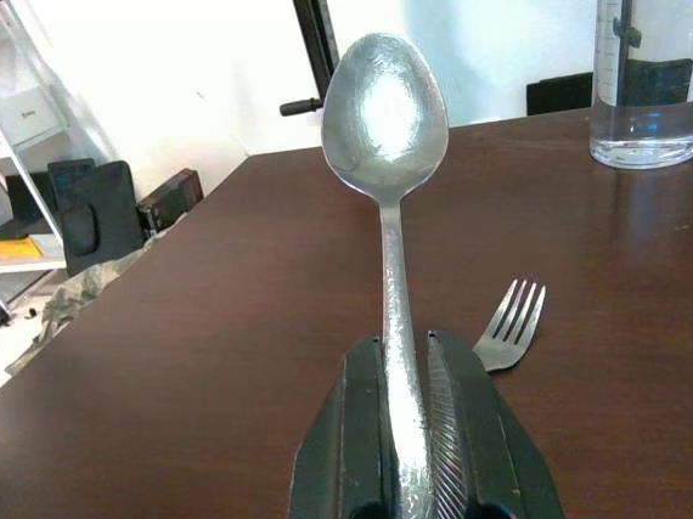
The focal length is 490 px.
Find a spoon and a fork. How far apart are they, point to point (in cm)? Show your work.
Spoon: pixel (384, 114), depth: about 15.1 cm
Fork: pixel (511, 325), depth: about 23.8 cm
Difference across the image: about 9.8 cm
Depth difference = 23.8 - 15.1 = 8.7 cm
Total distance = sqrt(difference across the image^2 + depth difference^2) = sqrt(9.8^2 + 8.7^2) = 13.1 cm
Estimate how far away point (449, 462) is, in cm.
7.3
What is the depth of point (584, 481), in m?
0.168
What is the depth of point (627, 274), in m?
0.249
